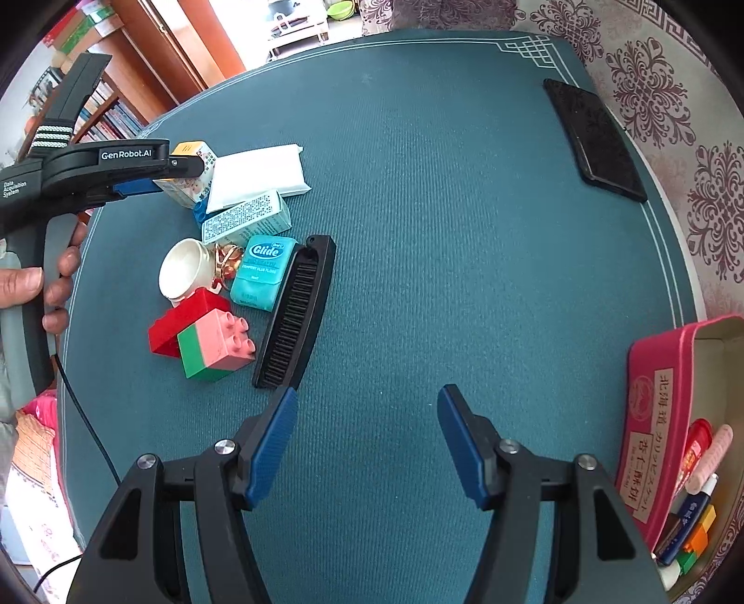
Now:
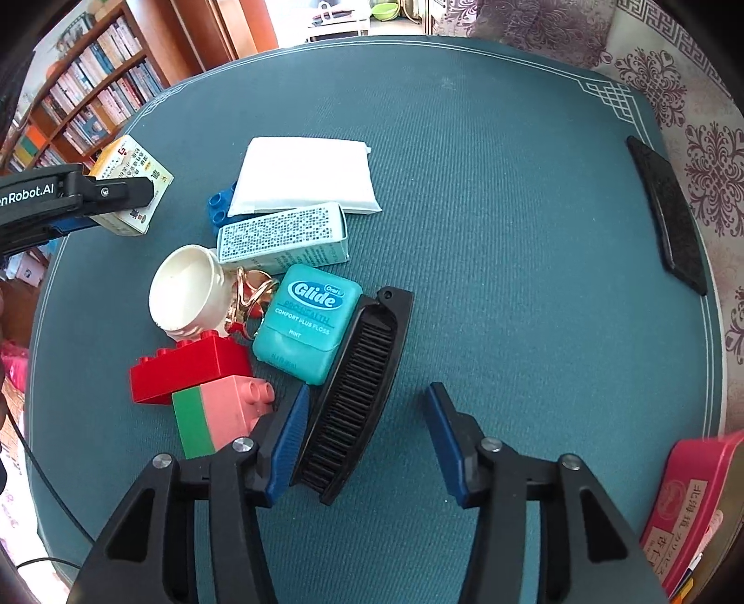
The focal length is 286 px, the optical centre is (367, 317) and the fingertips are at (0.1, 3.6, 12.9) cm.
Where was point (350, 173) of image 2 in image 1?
[285, 168]
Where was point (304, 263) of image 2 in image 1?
[260, 234]
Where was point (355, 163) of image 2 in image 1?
[288, 160]
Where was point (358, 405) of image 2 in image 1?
[296, 316]
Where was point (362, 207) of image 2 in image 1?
[295, 190]
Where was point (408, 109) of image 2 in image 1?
[334, 108]
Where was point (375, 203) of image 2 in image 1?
[304, 184]
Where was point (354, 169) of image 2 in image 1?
[288, 165]
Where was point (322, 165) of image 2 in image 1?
[265, 167]
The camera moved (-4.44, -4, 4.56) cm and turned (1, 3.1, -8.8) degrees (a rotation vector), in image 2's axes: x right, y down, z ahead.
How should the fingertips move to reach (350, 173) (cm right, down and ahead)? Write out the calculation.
Same point in image 1: (285, 168)
Lens distortion: too large to triangulate
Estimated depth ≈ 14.0 cm
Right of the camera ≈ -0.9 cm
Down from the camera ≈ -7.7 cm
Offset = (right, down, depth) - fingertips = (-0.9, -7.7, 14.0) - (0.1, 3.6, 12.9) = (-1.0, -11.3, 1.1) cm
If I closed now, would that point be between the fingertips? no
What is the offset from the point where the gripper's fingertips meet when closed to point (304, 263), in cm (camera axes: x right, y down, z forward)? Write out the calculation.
Same point in image 1: (260, 234)
Lens distortion: too large to triangulate
Estimated depth ≈ 13.7 cm
Right of the camera = (x - centre x) * depth / focal length = (304 - 367) * 13.7 / 286 = -3.0 cm
Down from the camera = (y - centre y) * depth / focal length = (263 - 317) * 13.7 / 286 = -2.6 cm
Offset = (right, down, depth) - fingertips = (-3.0, -2.6, 13.7) - (0.1, 3.6, 12.9) = (-3.1, -6.2, 0.8) cm
If I closed now, would that point be between the fingertips? no
